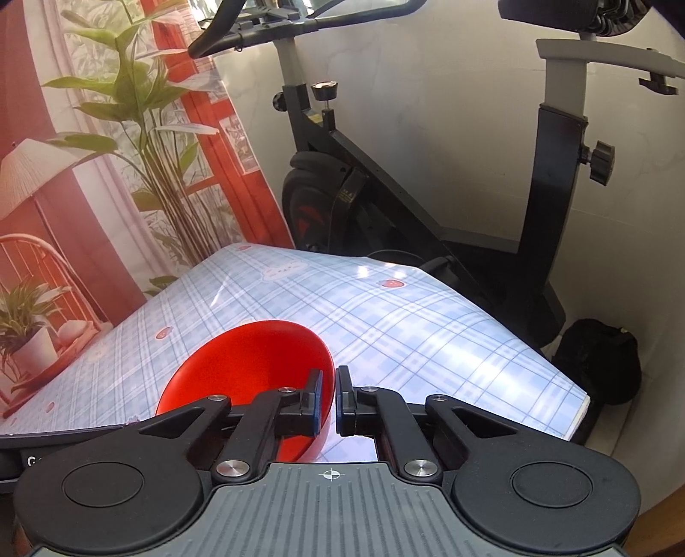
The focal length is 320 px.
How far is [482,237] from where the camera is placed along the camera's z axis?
1.737ft

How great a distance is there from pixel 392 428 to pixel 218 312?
34.8 cm

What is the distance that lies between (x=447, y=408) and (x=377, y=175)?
582 mm

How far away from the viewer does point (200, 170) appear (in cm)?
63.0

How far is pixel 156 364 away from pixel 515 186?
77.6 centimetres

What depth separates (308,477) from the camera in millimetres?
55

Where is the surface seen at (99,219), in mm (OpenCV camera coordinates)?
(-490, -171, 542)

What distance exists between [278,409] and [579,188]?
0.699 meters

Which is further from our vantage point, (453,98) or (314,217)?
(314,217)

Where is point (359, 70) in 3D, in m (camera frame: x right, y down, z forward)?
(0.089, -0.661, 0.755)

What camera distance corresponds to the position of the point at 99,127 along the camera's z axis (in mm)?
469

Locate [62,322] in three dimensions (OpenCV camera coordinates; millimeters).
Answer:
(-614, 54, 546)

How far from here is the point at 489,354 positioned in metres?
0.208

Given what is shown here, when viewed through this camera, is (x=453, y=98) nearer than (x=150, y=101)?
No

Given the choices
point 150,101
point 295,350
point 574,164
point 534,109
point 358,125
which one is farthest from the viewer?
point 358,125

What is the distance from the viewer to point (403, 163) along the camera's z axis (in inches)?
33.66

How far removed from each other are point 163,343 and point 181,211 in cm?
38.7

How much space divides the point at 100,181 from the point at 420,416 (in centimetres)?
72.1

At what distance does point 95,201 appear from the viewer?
1.714 ft

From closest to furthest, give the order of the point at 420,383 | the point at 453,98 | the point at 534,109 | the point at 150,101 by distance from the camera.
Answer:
the point at 420,383 → the point at 534,109 → the point at 150,101 → the point at 453,98

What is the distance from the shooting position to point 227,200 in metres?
0.686

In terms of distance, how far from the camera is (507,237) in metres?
0.713

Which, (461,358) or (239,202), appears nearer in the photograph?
(461,358)
